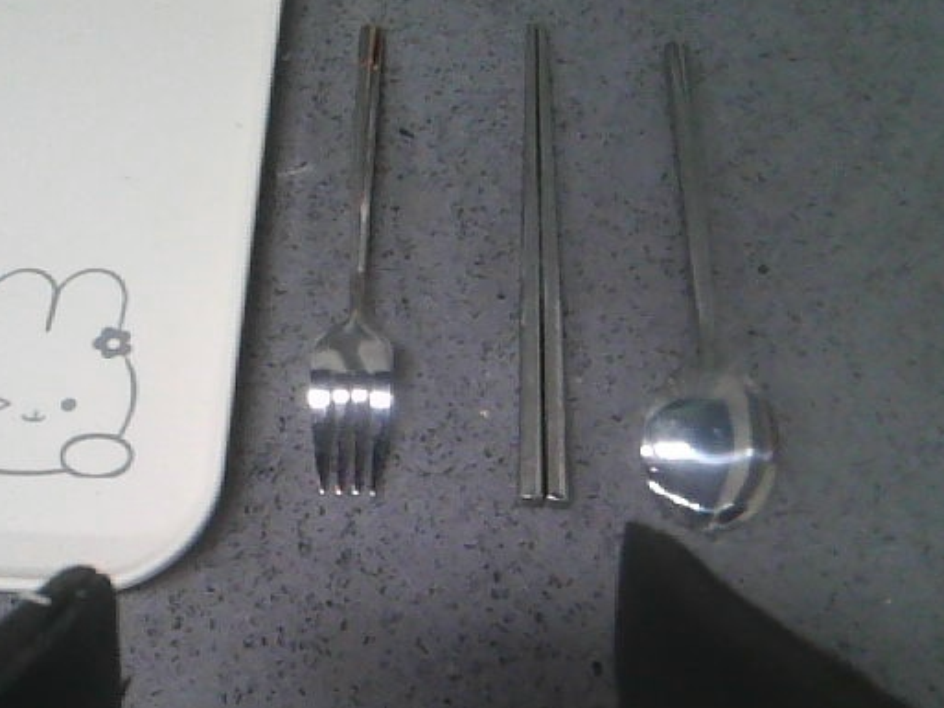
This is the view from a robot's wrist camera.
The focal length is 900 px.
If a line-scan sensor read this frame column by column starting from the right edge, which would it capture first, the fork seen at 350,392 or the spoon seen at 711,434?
the spoon
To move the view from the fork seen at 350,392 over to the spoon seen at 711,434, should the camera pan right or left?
right
